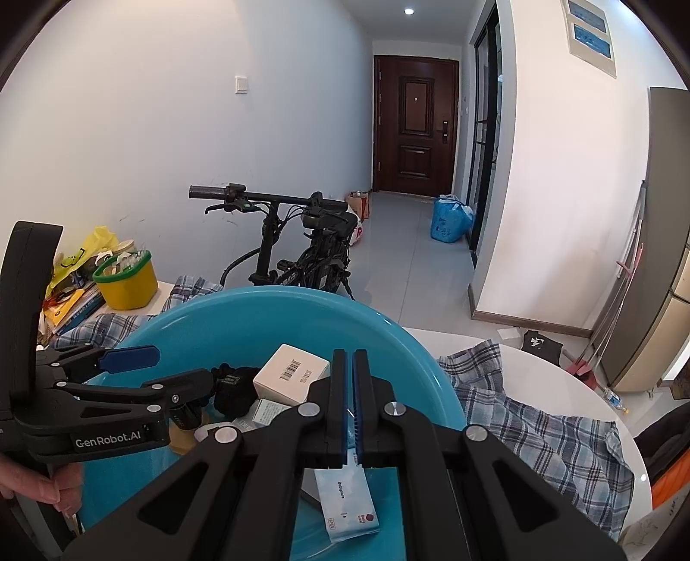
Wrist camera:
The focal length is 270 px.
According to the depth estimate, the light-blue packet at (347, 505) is 0.15 m from the camera.
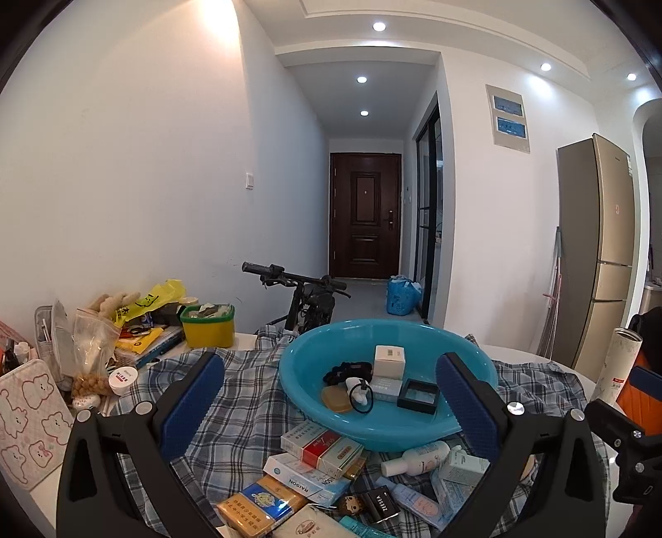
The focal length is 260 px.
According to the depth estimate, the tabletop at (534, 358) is 0.48 m from the camera.
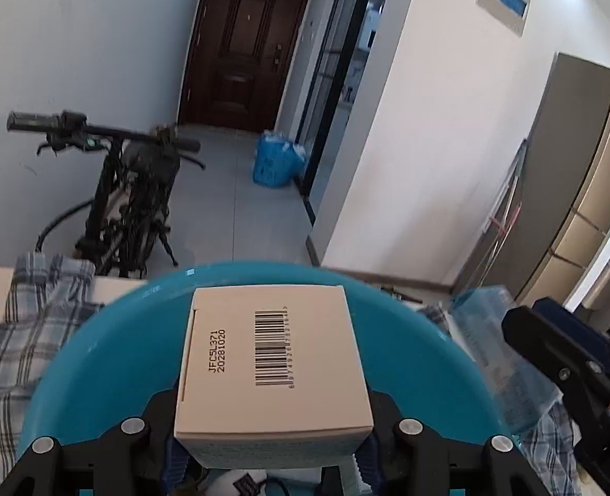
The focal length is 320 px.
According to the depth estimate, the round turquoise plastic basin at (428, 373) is 0.26 m from the camera.
